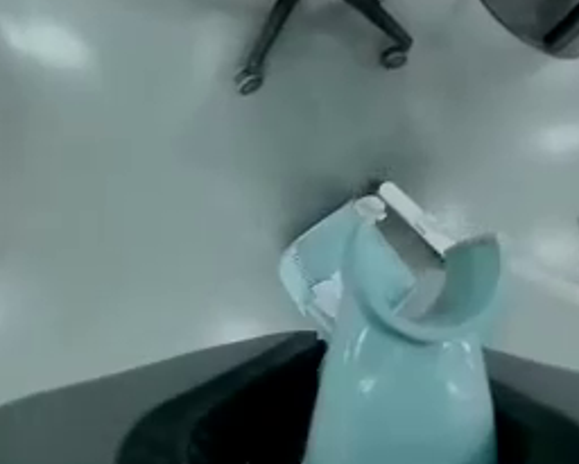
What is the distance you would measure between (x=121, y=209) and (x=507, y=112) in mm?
1118

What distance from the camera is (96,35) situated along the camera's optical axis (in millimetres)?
878

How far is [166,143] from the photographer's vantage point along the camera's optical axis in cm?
83.7

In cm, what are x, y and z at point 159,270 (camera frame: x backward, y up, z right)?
(-79.9, -9.3, -30.1)

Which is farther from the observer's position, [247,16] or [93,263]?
[247,16]

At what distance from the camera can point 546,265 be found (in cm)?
80.3

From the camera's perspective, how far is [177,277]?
2.620ft

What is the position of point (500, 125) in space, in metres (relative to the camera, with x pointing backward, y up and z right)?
(-0.855, 0.302, 0.626)

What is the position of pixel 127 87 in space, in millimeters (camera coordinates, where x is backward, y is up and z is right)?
(-857, 377, -454)

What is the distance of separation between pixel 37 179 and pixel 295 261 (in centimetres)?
70.9

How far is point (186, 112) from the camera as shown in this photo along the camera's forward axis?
0.848 meters

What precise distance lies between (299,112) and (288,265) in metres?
0.400

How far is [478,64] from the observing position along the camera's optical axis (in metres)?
0.883

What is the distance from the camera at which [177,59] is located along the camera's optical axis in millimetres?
867

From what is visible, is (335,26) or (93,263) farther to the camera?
(335,26)

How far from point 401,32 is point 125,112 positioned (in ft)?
2.541

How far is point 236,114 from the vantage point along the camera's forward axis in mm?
849

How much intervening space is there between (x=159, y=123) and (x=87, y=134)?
0.204 meters

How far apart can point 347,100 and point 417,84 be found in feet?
0.733

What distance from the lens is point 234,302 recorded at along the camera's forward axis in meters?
0.792
